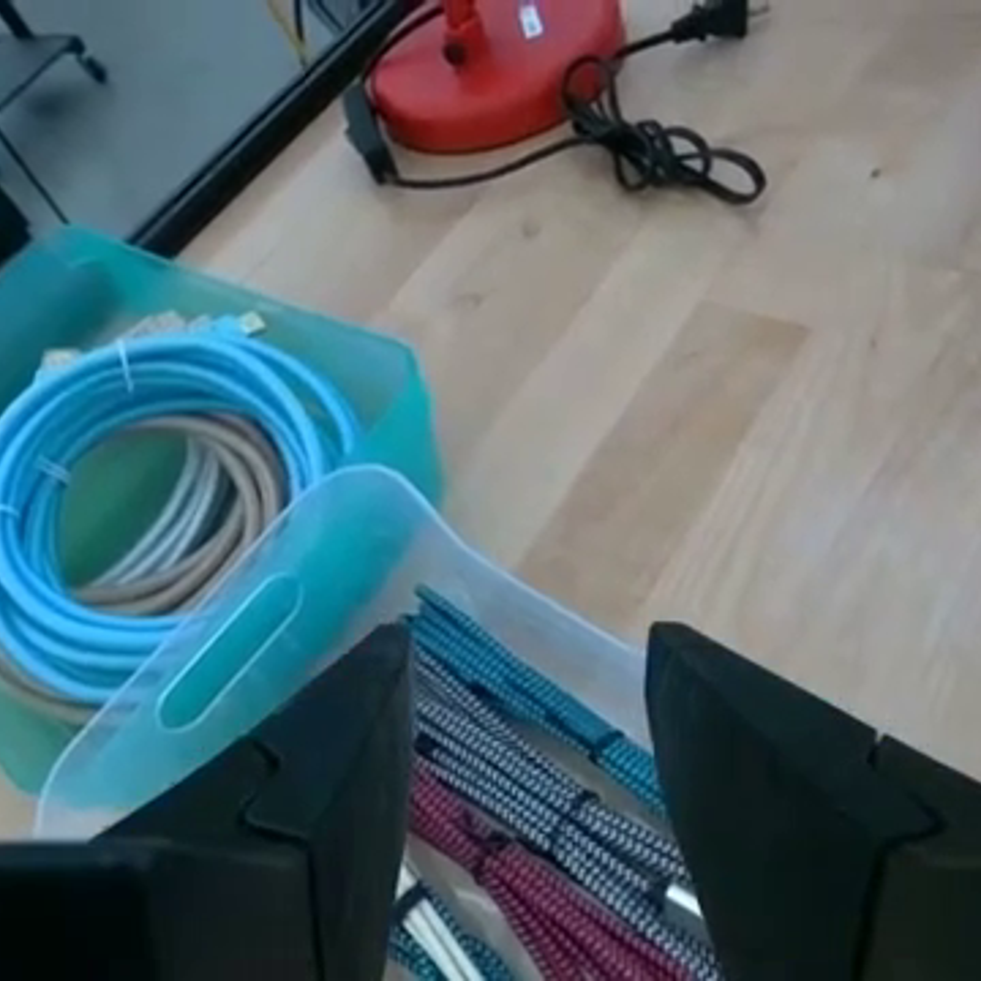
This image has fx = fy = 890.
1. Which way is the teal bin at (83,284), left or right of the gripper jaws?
Left.
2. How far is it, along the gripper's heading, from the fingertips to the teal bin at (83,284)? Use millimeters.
Roughly 365 millimeters.
